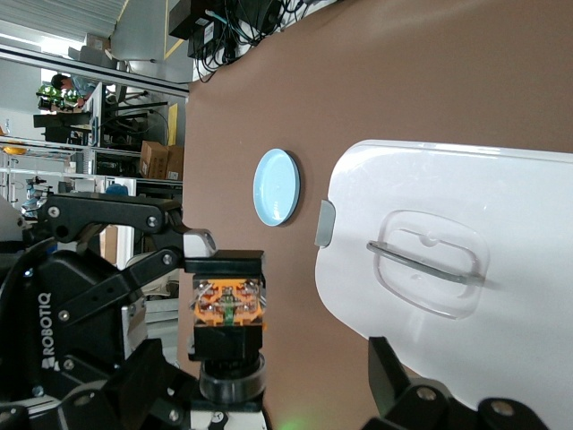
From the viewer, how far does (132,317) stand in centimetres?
19.3

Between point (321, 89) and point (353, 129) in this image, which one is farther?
point (321, 89)

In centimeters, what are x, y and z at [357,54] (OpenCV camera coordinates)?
(12.9, -30.3, 64.4)

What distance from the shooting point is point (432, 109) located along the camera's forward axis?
51.7 centimetres

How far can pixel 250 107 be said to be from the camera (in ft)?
3.182

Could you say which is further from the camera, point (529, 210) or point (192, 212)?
point (192, 212)

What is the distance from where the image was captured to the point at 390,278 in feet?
1.287

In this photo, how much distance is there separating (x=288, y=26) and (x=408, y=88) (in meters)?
0.415

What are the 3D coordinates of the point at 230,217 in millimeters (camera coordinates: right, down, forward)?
(-175, 2, 1048)

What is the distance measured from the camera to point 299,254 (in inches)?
30.30

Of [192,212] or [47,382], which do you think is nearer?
[47,382]

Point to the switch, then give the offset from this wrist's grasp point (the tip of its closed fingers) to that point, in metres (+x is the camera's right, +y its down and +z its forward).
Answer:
(228, 309), offset (-0.019, -0.013, 0.010)

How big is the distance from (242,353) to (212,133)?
108.8 centimetres

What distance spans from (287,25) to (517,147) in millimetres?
620

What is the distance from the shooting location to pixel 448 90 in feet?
1.629

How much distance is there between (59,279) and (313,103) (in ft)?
2.117

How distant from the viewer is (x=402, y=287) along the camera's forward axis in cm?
38.0

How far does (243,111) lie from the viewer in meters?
0.999
